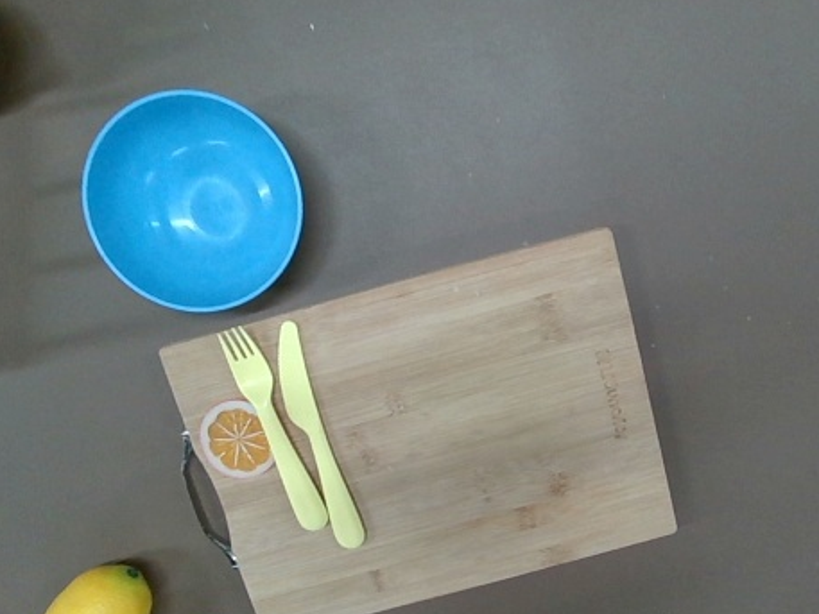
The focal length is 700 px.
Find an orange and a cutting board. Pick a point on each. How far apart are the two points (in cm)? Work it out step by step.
Orange: pixel (232, 435), depth ≈ 49.5 cm
Cutting board: pixel (482, 391), depth ≈ 50.0 cm
Difference across the image ≈ 18.2 cm
Depth difference = 50.0 − 49.5 = 0.5 cm
Straight-line distance = √(difference across the image² + depth difference²) = √(18.2² + 0.5²) = 18.2 cm
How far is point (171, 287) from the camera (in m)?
0.450
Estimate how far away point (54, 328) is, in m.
0.491
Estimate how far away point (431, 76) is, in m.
0.471
